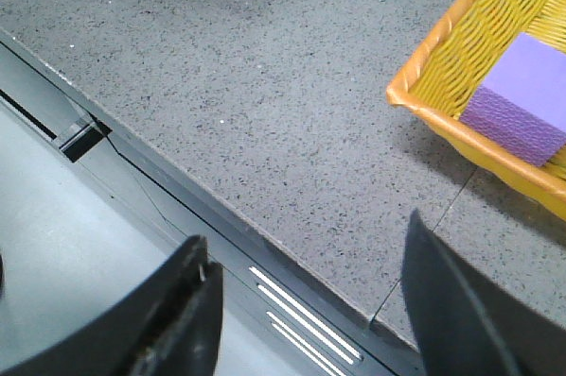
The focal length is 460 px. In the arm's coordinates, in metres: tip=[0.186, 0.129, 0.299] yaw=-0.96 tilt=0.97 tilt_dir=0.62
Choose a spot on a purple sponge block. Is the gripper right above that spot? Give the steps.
Purple sponge block: pixel (528, 106)
Going straight down, the gripper lands: below the picture
Gap right in the picture ≈ 0.130 m
Gap up in the picture ≈ 0.135 m
Picture right, in the arm's axes = (cos(yaw), sin(yaw)) = (cos(-0.96), sin(-0.96)) = (0.574, -0.819)
Picture up, in the arm's axes = (-sin(yaw), cos(yaw)) = (0.819, 0.574)
Move = gap right × picture right + gap up × picture up = 0.130 × (0.574, -0.819) + 0.135 × (0.819, 0.574) = (0.185, -0.029) m
New position = tip + move = (0.186, 0.129) + (0.185, -0.029) = (0.371, 0.100) m
Distance to move = √(0.185² + (-0.029)²) = 0.187 m
Lined up (within 0.02 m)? 0.187 ≥ 0.02, so no
